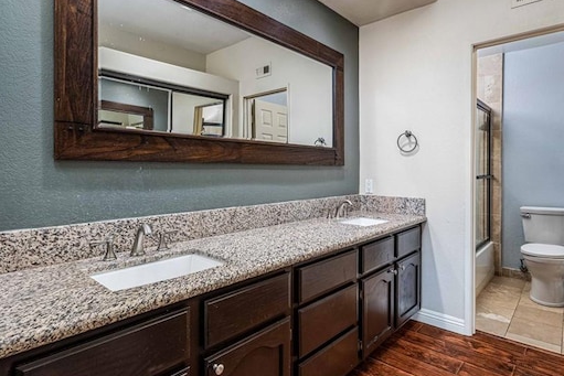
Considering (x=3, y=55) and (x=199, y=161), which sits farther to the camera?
(x=199, y=161)

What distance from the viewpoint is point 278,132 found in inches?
83.1

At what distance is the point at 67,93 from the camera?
128 centimetres

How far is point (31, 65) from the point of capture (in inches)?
48.1

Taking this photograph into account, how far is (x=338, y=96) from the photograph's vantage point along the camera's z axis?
256 centimetres

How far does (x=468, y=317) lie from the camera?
2.23 meters

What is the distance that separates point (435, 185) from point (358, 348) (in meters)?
1.29

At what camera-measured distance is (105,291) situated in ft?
3.13

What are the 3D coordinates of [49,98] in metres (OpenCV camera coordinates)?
(-0.83, -0.32, 1.26)

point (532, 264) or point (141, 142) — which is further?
point (532, 264)

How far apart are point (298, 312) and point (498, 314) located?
208 cm

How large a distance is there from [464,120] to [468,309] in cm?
130

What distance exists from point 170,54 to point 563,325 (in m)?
3.15

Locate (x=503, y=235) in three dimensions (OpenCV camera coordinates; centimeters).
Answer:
(236, 51, 343)

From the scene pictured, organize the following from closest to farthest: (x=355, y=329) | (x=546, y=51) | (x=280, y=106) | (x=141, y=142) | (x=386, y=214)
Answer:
(x=141, y=142) → (x=355, y=329) → (x=280, y=106) → (x=386, y=214) → (x=546, y=51)

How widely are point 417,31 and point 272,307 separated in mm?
2267

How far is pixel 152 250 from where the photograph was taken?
1.43 meters

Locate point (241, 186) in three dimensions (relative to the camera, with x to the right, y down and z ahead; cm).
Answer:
(-23, 0, 190)

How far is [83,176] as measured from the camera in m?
1.33

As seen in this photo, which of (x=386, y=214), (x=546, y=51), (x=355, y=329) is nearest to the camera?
(x=355, y=329)

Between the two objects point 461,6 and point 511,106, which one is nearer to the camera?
point 461,6

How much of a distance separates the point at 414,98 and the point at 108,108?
6.69 feet

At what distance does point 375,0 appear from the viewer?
7.70 ft
